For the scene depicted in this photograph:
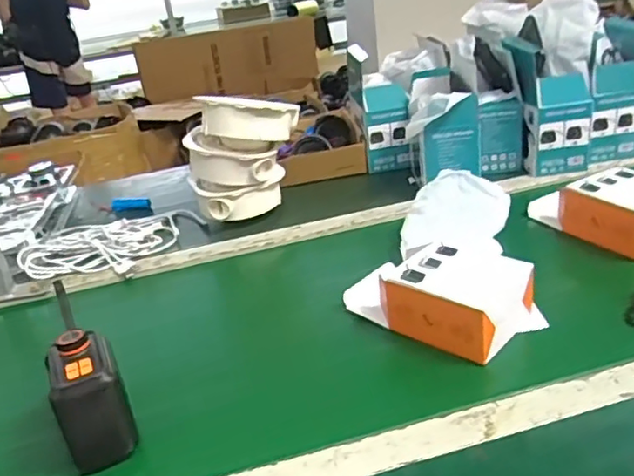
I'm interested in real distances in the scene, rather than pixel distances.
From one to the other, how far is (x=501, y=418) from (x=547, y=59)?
631 mm

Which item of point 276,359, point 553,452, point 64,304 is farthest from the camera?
point 276,359

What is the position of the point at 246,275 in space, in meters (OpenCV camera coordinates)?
(-0.113, 0.059, 0.929)

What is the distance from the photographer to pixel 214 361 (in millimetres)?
833

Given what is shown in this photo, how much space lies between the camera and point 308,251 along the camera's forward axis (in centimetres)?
91.4

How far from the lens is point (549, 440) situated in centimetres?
44.9

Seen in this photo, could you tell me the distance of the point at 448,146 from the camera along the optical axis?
88.0cm

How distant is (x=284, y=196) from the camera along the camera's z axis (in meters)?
0.990

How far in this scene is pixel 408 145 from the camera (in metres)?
1.039

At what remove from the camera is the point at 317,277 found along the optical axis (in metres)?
0.870

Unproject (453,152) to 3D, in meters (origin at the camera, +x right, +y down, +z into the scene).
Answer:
(0.206, -0.130, 0.886)

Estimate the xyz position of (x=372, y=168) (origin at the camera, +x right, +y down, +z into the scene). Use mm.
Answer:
(99, -124, 1050)

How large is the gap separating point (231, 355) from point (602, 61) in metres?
0.729

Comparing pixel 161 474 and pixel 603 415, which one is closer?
pixel 603 415

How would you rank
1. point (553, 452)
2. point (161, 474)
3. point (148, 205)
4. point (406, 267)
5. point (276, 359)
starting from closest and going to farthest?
point (553, 452)
point (406, 267)
point (161, 474)
point (276, 359)
point (148, 205)

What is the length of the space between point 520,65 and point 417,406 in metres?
0.570

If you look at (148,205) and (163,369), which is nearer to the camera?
(163,369)

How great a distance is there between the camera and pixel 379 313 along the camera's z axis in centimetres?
64.7

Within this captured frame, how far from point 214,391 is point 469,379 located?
370 millimetres

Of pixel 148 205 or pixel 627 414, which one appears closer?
pixel 627 414

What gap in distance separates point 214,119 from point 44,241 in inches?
13.86

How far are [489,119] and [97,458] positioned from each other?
75.5cm

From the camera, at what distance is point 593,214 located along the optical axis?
0.732 m
